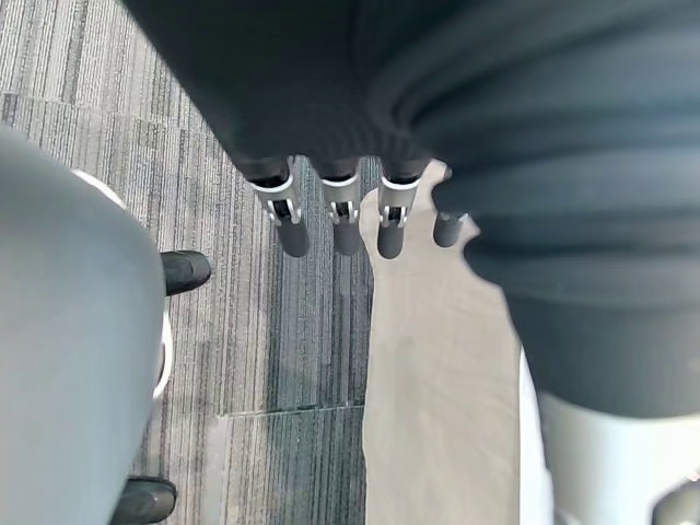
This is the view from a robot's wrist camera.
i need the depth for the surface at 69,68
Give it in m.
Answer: 0.519 m
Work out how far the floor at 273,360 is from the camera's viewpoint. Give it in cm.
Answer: 57.3 cm
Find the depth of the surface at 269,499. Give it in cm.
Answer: 55.4 cm
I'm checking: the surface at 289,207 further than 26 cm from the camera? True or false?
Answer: false
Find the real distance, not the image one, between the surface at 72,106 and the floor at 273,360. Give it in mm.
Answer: 514 mm
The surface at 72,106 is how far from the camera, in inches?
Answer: 20.3 in
